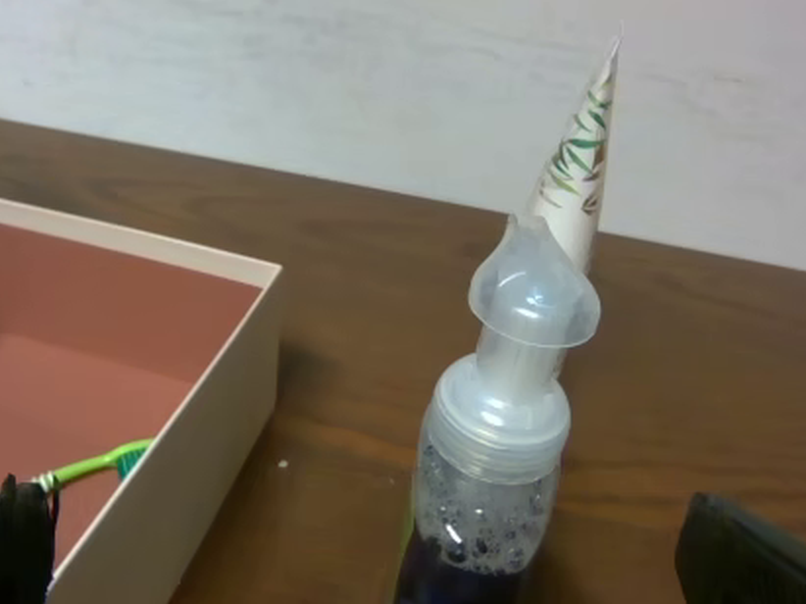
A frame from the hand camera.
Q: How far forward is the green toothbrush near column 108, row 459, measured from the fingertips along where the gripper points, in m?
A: 0.174 m
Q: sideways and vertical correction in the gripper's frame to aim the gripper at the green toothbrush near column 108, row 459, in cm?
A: 12.3 cm left, 12.2 cm down
